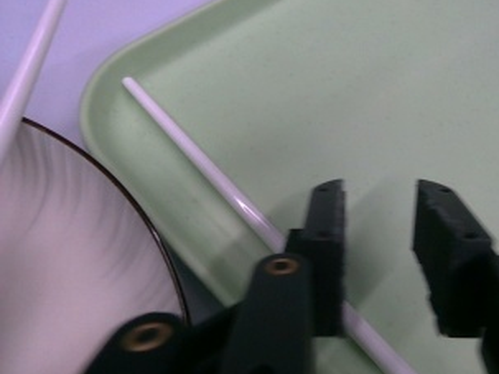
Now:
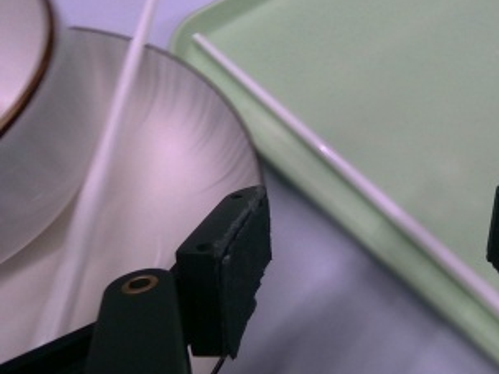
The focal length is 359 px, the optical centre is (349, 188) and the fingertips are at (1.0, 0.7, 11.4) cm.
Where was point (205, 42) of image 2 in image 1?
[137, 88]
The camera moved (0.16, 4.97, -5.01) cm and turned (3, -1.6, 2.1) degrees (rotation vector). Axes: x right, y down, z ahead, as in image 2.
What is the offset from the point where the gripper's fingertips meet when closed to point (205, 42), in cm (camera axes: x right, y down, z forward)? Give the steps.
Match in image 1: (137, 88)
Lens distortion: small
With the camera's turn undone = (137, 88) rotated by (-3, 1.6, -2.1) degrees = (150, 117)
Disparity in y = 117 − 42 = 75 px
Pixels from centre = 117 − 188 = -71 px
Depth = (focal length × move down − pixels from centre × move ahead) ÷ disparity = (359 × 4.97 − (-71) × (-5.01)) ÷ 75 = (1784.23 − 355.71) ÷ 75 = 1428.52 ÷ 75 = 19.0 cm
Right of the camera ≈ -7.7 cm
Down from the camera ≈ -7.8 cm
From the fingertips = (right, down, depth) − fingertips = (-7.7, -7.8, 19.0) − (1.0, 0.7, 11.4) = (-8.7, -8.5, 7.6) cm
Between the fingers? no
